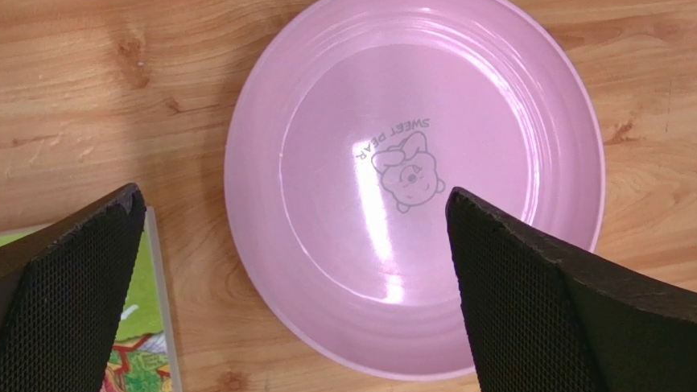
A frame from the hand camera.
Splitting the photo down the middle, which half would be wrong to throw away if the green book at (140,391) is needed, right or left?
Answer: left
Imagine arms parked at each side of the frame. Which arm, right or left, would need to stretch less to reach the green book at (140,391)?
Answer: left
